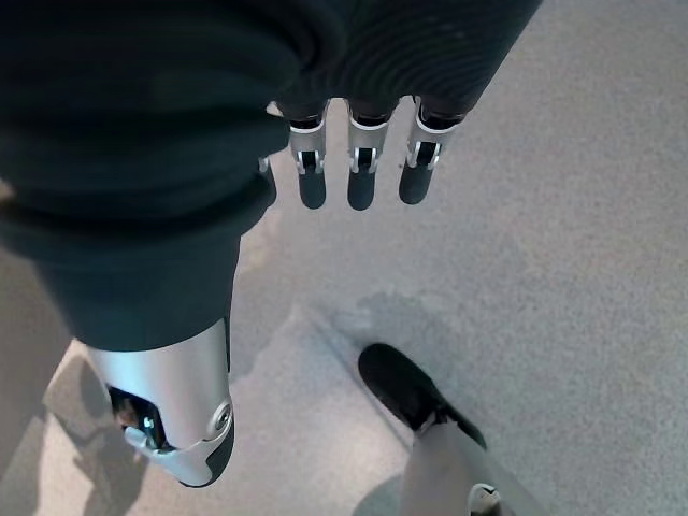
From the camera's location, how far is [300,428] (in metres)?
0.501

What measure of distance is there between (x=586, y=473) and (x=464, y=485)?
32.9 centimetres

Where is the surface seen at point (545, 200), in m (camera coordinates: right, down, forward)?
(0.308, -0.104, 0.482)

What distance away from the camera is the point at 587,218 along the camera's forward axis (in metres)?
0.469

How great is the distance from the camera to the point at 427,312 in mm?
490

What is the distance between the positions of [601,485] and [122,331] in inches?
22.73

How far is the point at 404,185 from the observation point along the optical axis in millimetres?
186

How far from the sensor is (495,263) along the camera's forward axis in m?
0.483

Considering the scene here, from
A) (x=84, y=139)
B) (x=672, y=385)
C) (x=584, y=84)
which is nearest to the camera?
(x=84, y=139)

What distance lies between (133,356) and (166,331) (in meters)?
0.011

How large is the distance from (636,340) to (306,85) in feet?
1.818

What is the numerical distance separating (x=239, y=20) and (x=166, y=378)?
0.274ft

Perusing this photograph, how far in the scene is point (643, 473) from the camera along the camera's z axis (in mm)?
416

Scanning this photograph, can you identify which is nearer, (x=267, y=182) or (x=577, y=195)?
(x=267, y=182)

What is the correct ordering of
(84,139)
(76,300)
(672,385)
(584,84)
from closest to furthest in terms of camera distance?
(84,139) → (76,300) → (672,385) → (584,84)

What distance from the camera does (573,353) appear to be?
450mm

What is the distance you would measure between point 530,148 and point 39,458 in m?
0.916

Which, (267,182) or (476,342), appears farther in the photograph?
(476,342)

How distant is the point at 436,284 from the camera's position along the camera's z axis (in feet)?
1.618

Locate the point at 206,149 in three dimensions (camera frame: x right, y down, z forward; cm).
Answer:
(-2.0, -2.1, 5.8)

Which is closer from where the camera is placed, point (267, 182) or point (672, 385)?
point (267, 182)

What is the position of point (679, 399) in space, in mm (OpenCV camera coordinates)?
(443, 158, 421)

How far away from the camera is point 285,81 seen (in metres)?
0.066
